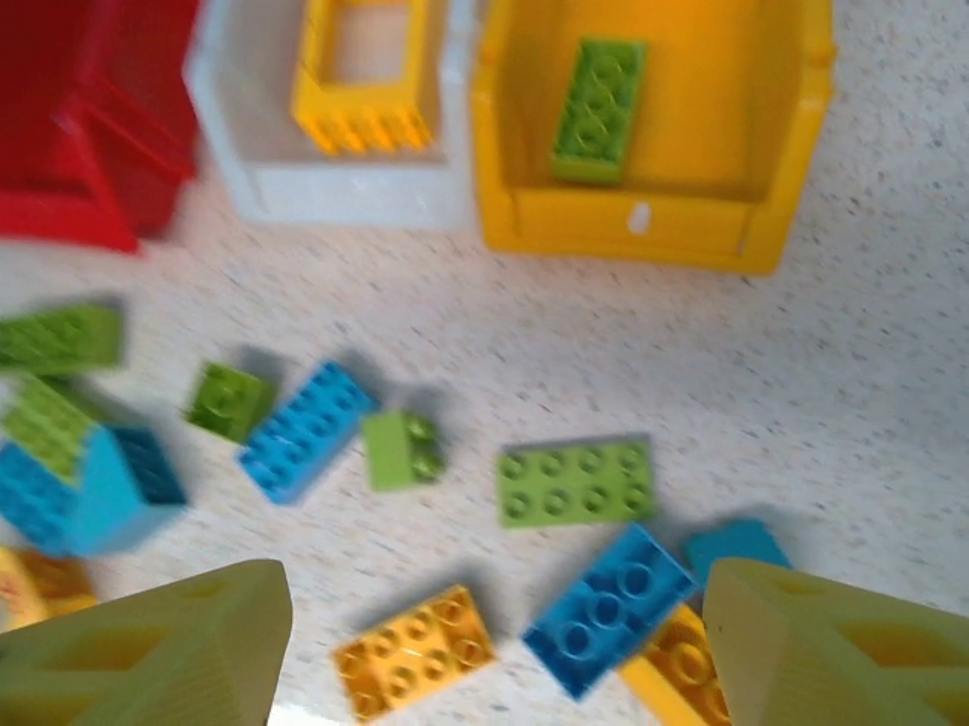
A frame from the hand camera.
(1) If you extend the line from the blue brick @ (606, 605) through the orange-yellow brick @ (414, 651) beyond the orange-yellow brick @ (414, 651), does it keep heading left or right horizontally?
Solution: left
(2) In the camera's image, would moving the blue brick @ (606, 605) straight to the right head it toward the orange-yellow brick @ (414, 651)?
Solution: no
